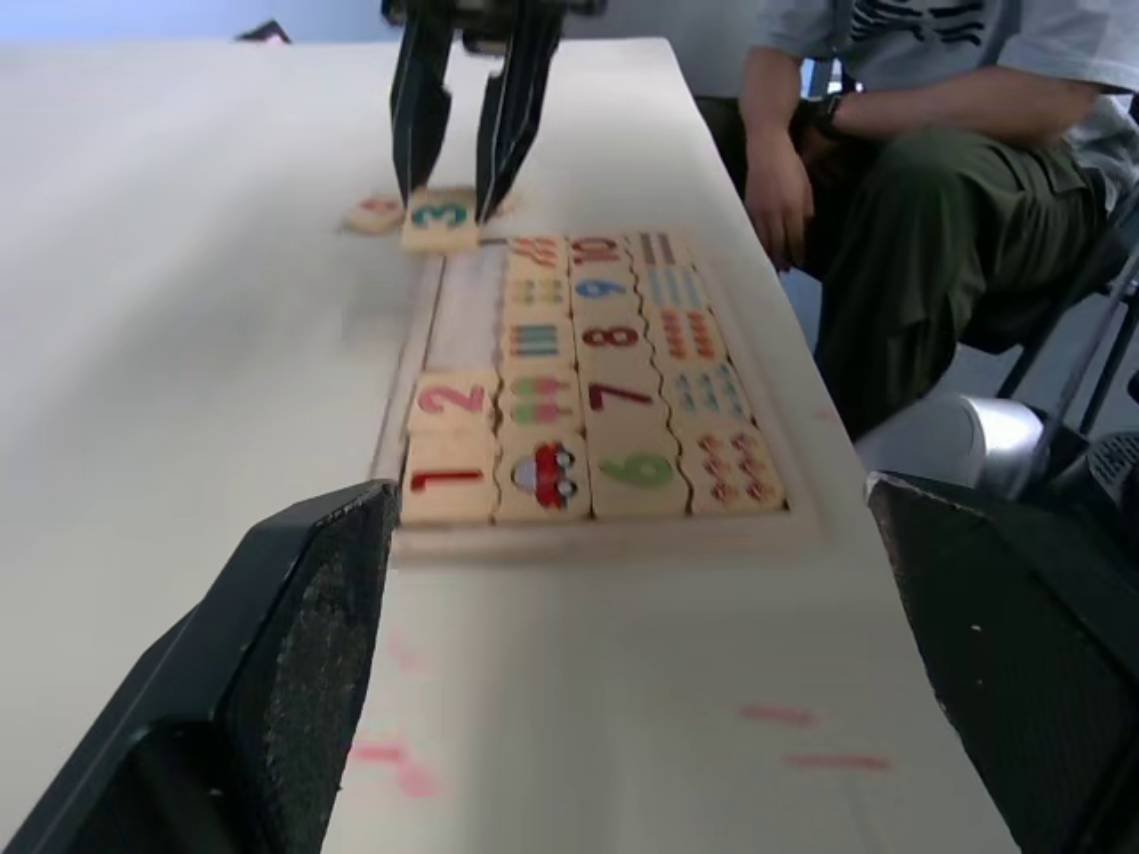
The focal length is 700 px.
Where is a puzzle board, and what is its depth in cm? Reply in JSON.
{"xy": [579, 408], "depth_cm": 24.3}
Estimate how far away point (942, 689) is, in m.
0.085
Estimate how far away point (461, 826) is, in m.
0.144
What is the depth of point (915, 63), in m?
0.875
